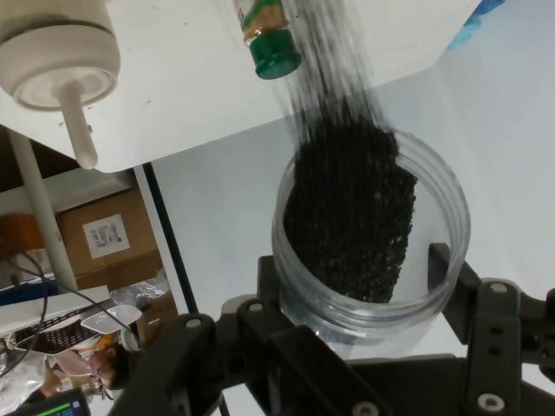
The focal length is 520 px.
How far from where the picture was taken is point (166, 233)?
40.83 inches

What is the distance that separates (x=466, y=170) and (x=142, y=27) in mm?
786

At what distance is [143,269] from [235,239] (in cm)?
37.4

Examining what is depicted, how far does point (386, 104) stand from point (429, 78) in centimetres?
9.7

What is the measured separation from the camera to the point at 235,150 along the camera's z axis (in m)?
1.16

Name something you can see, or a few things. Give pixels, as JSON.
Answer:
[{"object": "jar", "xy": [374, 235]}]

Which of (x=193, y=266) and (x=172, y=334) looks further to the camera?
(x=193, y=266)

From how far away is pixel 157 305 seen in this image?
1.79 metres

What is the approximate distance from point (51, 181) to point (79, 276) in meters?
0.27

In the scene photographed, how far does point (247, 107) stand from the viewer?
2.587ft

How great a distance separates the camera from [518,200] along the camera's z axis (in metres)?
1.04

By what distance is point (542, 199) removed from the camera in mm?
1016

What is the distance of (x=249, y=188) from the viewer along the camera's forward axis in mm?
1154

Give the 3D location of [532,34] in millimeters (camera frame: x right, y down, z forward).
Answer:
(449, -308, 937)

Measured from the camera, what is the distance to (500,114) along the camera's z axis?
1017 mm

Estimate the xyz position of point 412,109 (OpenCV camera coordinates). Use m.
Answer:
(0.273, -0.200, 1.073)

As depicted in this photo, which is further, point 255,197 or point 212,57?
point 255,197

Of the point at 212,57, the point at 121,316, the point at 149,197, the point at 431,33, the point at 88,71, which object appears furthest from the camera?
the point at 121,316
